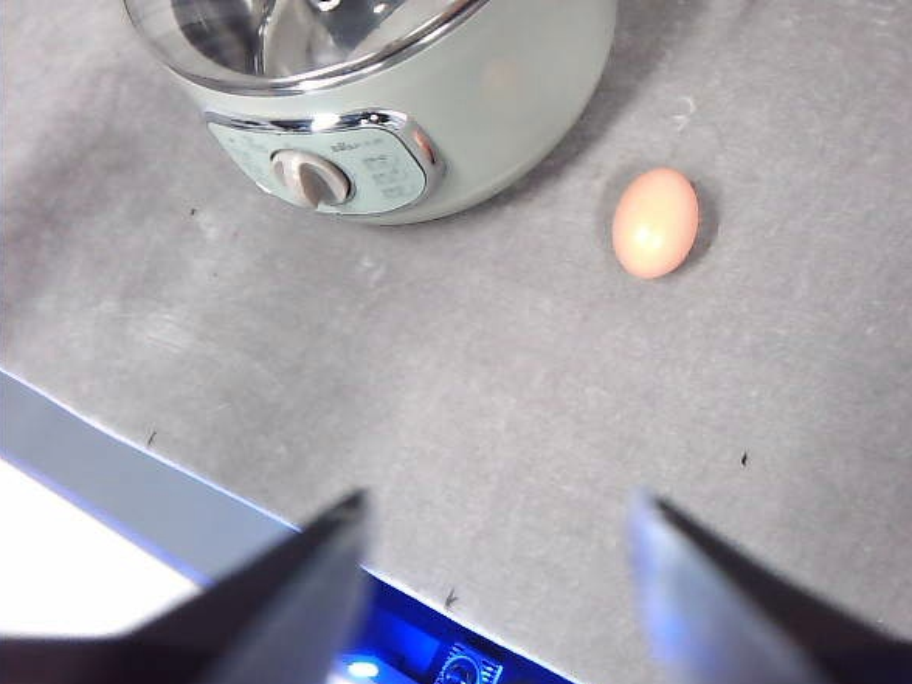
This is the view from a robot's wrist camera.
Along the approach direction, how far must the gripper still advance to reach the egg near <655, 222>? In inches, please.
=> Estimated 9 in.
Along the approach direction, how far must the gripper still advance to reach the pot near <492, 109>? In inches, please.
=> Estimated 10 in.
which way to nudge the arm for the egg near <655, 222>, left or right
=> Looks like right.
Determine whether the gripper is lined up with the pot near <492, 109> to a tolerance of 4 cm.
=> no
